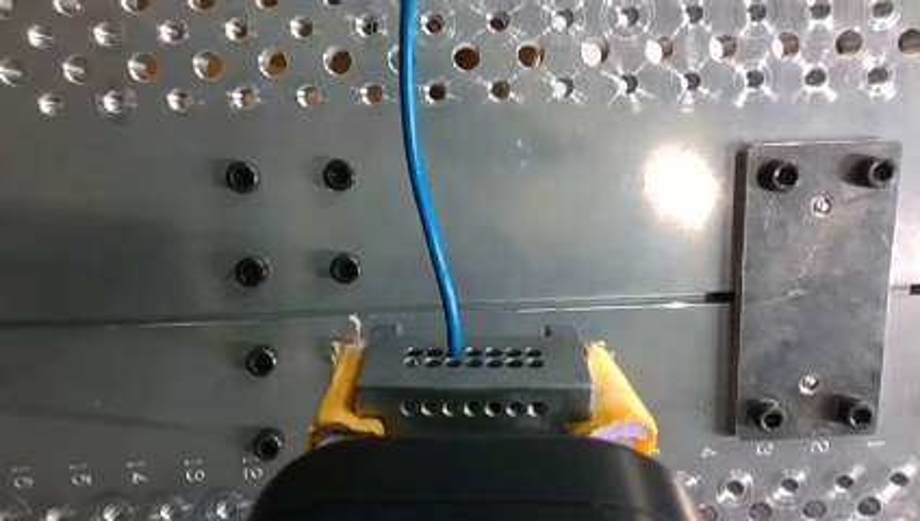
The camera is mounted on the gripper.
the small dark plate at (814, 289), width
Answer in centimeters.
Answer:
5.1 cm
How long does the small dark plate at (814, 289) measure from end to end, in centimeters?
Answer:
9.9 cm
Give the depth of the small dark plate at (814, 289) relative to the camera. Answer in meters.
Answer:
0.217 m
